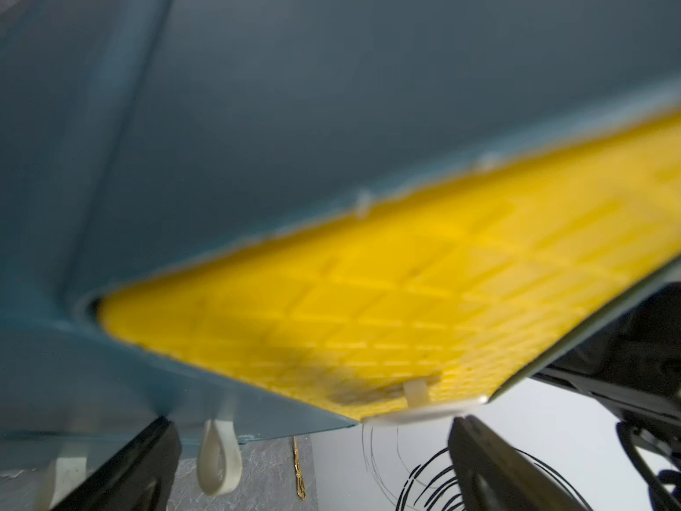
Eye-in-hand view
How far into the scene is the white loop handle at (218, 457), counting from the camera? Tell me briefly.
Somewhere near 9.8 cm.

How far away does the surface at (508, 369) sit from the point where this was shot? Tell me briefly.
10.2 cm from the camera.

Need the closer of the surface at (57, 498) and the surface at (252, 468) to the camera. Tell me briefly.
The surface at (57, 498), by the look of it.

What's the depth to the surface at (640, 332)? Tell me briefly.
Maybe 14.3 cm.

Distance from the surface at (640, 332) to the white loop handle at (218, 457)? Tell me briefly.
18.4 cm

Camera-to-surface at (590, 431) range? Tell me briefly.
Its depth is about 49.4 cm.

